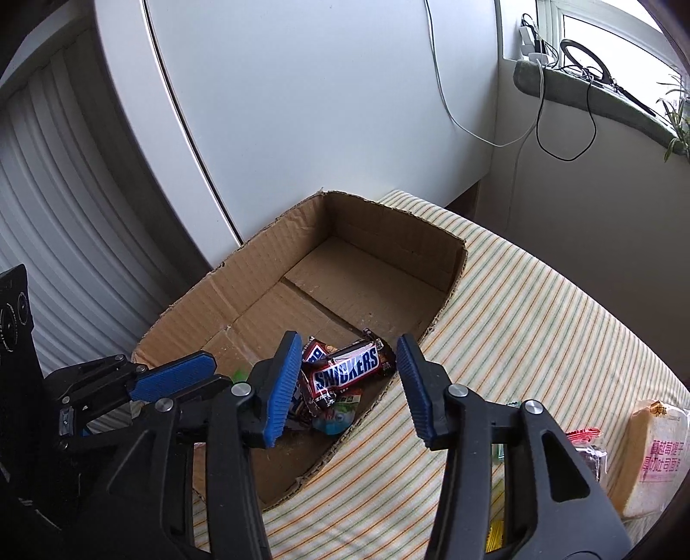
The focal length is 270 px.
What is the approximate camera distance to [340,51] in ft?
0.657

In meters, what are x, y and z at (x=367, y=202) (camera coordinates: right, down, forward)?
(0.019, -0.064, 0.239)

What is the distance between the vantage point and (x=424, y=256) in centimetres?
22.9

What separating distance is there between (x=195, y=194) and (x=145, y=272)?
0.209 metres

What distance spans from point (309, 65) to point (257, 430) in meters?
0.273

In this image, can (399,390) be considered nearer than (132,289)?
Yes

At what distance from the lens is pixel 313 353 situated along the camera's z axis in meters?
0.187

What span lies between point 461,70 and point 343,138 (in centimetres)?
27.6

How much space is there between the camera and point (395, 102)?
284 mm

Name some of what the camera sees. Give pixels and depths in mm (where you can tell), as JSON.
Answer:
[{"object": "pale bread packet", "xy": [653, 457]}, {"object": "open cardboard box", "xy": [259, 276], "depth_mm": 248}]

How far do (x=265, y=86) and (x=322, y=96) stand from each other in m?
0.064

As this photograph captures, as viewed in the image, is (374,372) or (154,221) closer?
(374,372)

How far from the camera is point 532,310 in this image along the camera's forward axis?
0.202 meters

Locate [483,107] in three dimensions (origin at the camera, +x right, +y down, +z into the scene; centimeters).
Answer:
(28.1, -33.7, 41.5)

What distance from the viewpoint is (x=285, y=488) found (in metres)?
0.137

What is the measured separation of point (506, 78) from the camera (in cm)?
37.7

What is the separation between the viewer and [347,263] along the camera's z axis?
0.268 meters

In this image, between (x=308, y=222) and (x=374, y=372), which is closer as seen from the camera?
(x=374, y=372)
